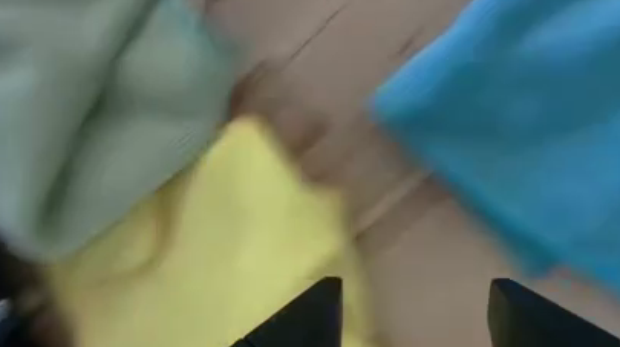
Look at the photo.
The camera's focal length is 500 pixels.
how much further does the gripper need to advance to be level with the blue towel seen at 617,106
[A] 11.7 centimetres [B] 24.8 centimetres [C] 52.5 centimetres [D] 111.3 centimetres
A
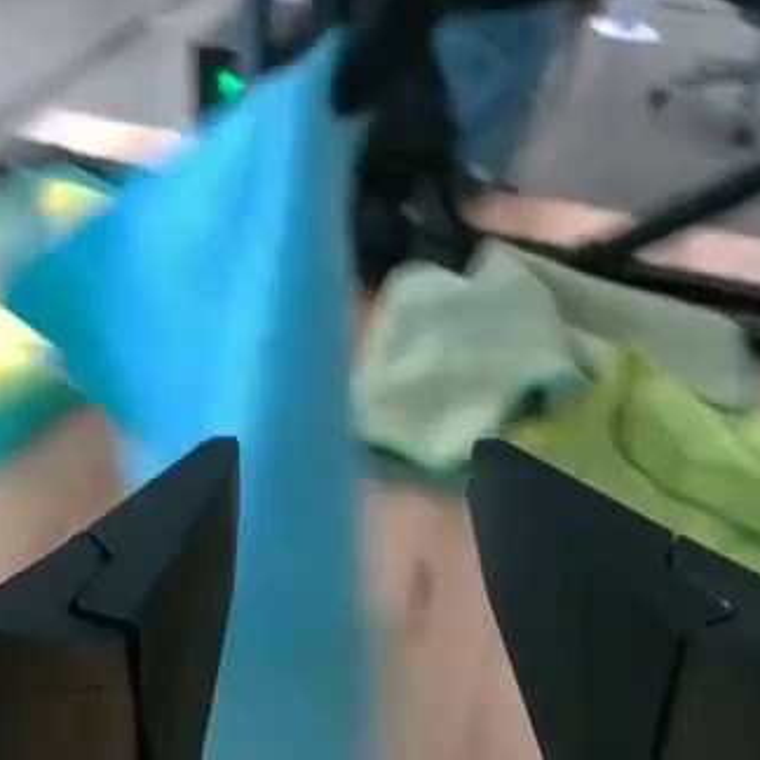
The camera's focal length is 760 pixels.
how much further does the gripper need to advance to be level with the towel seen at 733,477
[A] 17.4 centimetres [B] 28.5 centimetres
B
